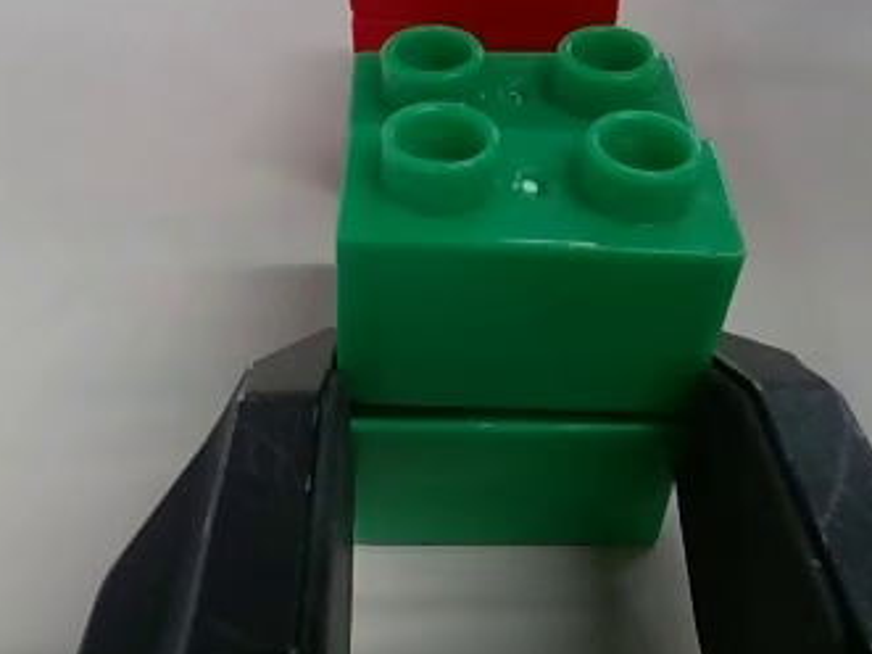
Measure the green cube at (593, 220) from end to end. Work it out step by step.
Actual span ≈ 3.2 cm
Edge pixels: (341, 220), (733, 220)
Apparent span = 733 − 341 = 392 px
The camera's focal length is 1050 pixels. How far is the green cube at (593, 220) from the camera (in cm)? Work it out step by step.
Depth = focal length × actual span / apparent span = 1050 × 3.2 / 392 = 8.6 cm
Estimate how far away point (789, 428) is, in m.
0.081
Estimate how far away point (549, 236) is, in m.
0.083
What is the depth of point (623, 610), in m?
0.091
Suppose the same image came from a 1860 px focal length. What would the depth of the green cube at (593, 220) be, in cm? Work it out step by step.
Depth = focal length × actual span / apparent span = 1860 × 3.2 / 392 = 15.2 cm
